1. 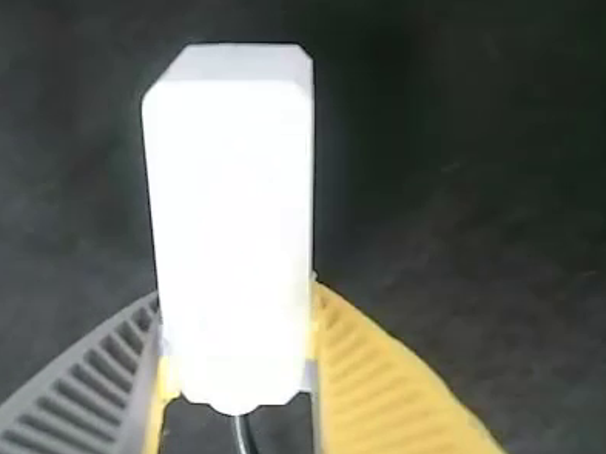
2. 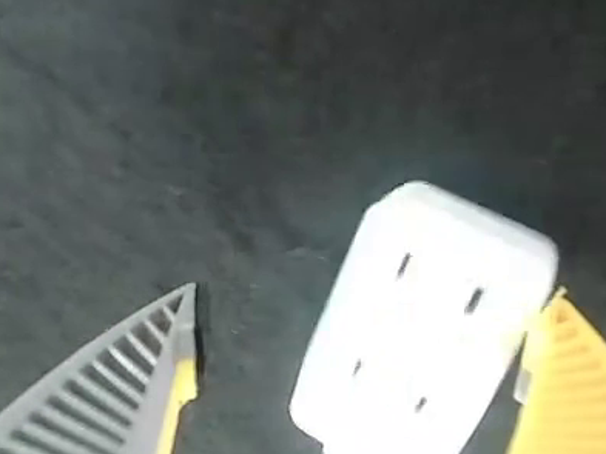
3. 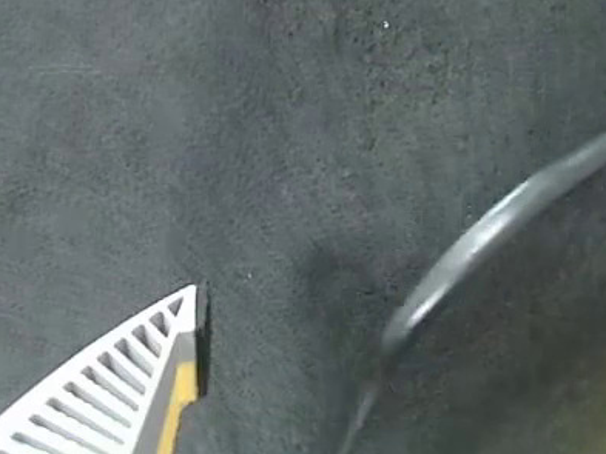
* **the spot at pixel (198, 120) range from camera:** 146 mm.
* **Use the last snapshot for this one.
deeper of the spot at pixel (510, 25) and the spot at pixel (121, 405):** The spot at pixel (510, 25).
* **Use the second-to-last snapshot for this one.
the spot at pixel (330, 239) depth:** 137 mm.
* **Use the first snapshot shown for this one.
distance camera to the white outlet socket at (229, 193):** 96 mm.
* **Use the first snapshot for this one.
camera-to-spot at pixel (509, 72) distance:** 112 mm.
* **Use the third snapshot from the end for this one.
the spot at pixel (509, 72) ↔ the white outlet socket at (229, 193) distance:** 49 mm.
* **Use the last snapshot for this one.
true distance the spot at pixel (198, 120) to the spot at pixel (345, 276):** 45 mm.
